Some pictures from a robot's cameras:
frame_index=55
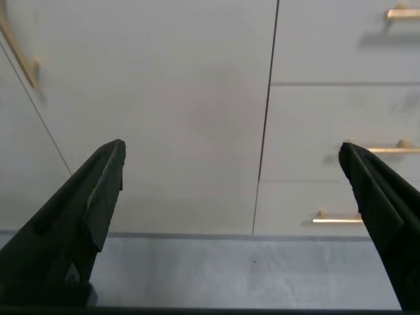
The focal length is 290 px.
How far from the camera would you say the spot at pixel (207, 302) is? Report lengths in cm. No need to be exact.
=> 62
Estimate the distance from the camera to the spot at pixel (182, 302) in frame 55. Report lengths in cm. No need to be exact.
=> 63
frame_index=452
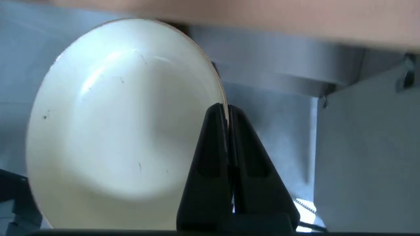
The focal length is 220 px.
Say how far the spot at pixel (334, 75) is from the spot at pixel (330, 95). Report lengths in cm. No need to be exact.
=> 16
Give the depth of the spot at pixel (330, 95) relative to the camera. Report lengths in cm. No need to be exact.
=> 58
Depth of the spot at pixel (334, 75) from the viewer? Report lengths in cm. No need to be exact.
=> 44
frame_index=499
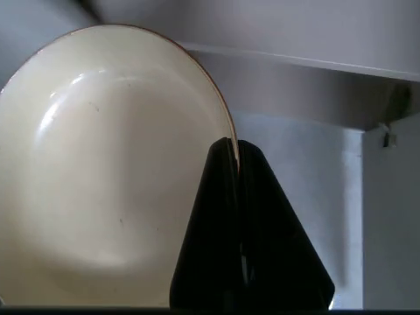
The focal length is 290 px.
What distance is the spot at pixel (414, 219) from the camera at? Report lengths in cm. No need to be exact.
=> 35
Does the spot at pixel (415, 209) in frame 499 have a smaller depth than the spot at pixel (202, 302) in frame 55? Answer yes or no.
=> Yes
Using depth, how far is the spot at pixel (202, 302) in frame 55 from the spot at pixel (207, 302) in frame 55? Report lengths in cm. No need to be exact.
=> 1
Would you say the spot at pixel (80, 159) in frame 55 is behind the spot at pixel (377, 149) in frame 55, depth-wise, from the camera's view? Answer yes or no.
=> Yes
